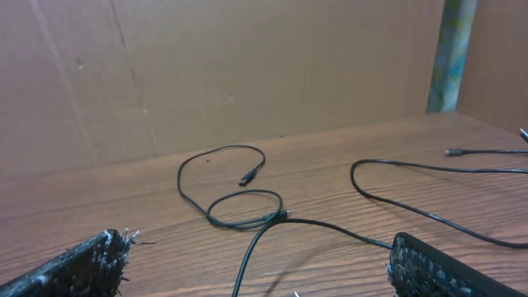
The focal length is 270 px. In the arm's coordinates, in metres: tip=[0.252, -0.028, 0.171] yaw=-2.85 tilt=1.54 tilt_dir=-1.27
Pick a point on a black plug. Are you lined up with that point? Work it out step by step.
Black plug: pixel (248, 177)
Going straight down, the gripper lands: below the image
Offset right in the image ≈ -0.049 m
Offset up in the image ≈ 0.337 m
Image right, in the arm's axes = (cos(yaw), sin(yaw)) = (cos(-2.85), sin(-2.85)) = (-0.958, -0.287)
Image up, in the arm's axes = (-sin(yaw), cos(yaw)) = (0.287, -0.958)
Move = offset right × image right + offset up × image up = -0.049 × (-0.958, -0.287) + 0.337 × (0.287, -0.958) = (0.144, -0.309) m
New position = tip + move = (0.252, -0.028) + (0.144, -0.309) = (0.396, -0.337) m
Distance to move = √(0.144² + (-0.309)²) = 0.341 m
Lined up (within 0.02 m)? 0.341 ≥ 0.02, so no
